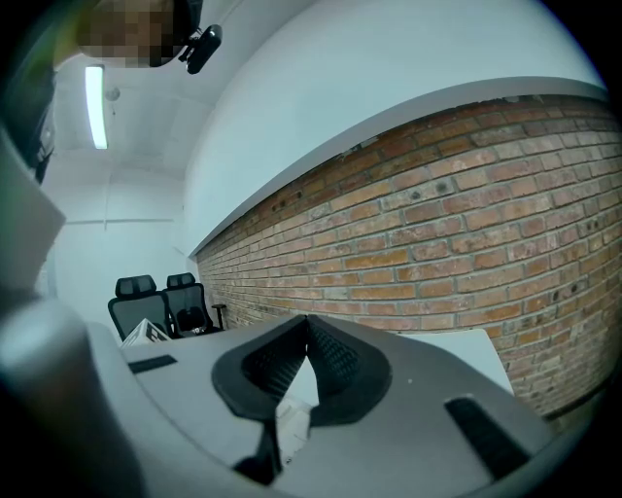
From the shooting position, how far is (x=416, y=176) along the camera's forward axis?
37.3cm

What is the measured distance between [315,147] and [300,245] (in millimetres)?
413

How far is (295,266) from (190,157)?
3.020 metres

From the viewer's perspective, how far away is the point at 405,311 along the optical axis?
416mm

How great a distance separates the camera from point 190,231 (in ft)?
5.802

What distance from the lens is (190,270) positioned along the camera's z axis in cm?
214.6

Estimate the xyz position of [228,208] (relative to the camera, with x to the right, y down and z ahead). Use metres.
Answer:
(-0.520, -0.239, 0.853)

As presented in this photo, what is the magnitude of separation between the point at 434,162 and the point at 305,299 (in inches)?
28.92

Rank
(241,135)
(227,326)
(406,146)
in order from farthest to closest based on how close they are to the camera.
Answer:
(227,326) > (241,135) > (406,146)

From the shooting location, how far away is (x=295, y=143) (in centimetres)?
47.9

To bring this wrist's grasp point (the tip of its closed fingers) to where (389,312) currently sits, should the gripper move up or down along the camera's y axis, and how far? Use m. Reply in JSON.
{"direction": "down", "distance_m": 0.179}

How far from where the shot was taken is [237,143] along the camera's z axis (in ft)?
2.534

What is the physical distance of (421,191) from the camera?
370mm

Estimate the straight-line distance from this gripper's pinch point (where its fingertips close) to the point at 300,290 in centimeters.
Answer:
61.3

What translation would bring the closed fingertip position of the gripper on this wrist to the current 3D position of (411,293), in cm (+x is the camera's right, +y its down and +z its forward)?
(33.2, 9.8, 29.9)

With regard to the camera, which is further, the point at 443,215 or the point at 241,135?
the point at 241,135

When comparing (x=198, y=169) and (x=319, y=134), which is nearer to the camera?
(x=319, y=134)

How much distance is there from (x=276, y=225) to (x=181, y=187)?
3.049 m

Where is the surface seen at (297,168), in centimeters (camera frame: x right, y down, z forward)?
(-4.9, -30.4, 53.7)

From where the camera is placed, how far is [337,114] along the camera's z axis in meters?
0.368

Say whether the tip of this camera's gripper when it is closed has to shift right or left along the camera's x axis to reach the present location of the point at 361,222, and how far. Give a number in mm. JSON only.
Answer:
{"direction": "right", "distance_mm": 186}

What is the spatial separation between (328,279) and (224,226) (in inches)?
36.69

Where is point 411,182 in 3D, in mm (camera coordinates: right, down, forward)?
(316, -199, 385)

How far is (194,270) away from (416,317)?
298.3 cm

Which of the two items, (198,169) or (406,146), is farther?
(198,169)

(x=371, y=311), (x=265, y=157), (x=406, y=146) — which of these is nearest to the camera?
(x=406, y=146)

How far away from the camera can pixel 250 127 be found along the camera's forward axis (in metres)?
0.681
